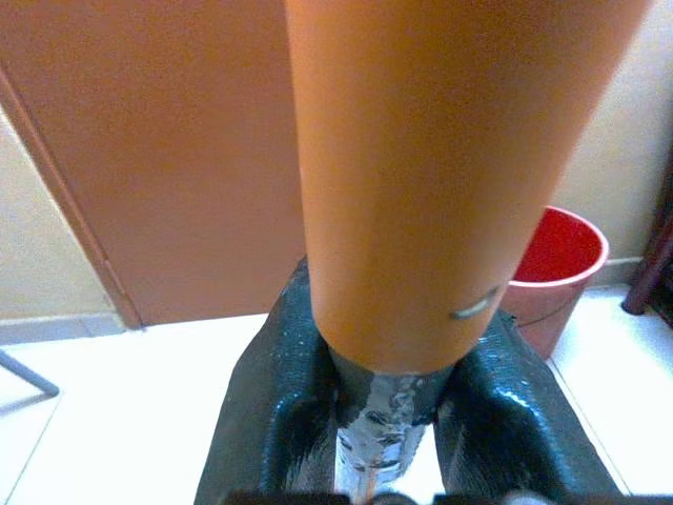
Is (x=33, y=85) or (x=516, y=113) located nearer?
(x=516, y=113)

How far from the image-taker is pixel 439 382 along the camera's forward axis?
6.6cm

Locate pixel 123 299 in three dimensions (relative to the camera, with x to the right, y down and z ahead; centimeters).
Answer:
(-54.4, 12.0, 105.3)

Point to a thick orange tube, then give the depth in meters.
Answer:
(452, 179), 0.051 meters

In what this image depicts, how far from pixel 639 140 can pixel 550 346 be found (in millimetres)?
470

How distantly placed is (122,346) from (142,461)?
33.7cm

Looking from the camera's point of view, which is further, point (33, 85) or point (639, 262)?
point (639, 262)

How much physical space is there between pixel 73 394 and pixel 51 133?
1.917 feet

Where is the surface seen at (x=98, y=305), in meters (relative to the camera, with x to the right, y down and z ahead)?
(-0.615, 0.137, 1.064)

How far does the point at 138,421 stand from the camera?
0.907 metres

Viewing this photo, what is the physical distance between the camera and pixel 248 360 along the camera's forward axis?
0.065m

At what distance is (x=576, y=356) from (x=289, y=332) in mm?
1064

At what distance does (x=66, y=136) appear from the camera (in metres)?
0.817

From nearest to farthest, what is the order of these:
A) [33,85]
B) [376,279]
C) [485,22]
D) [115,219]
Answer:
1. [485,22]
2. [376,279]
3. [33,85]
4. [115,219]

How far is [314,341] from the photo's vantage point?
0.217ft

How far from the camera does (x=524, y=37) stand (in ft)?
0.140

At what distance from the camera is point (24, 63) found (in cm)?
73.9

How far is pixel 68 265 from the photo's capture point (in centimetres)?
98.4
